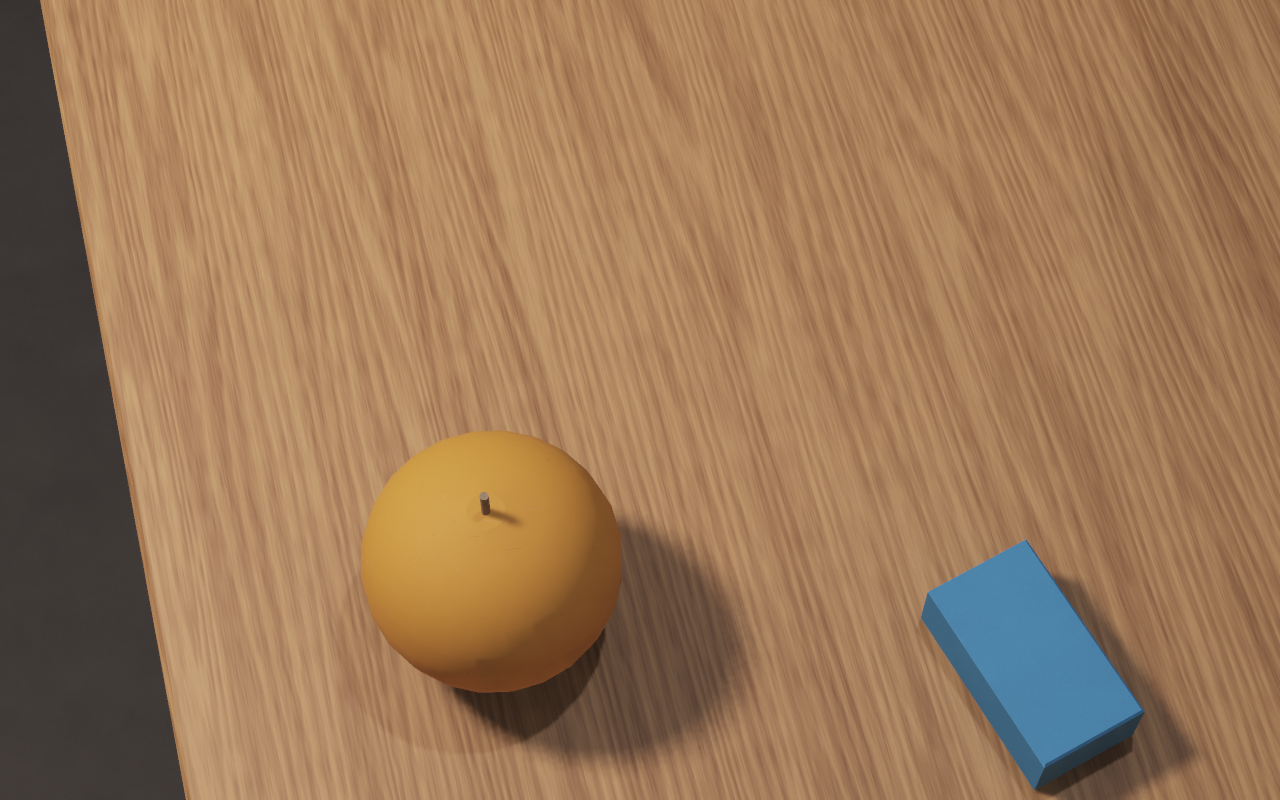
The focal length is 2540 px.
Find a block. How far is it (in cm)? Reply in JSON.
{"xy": [1031, 664], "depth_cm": 73.0}
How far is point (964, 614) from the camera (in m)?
0.74
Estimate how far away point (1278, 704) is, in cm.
74.8
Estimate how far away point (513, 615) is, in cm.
69.6
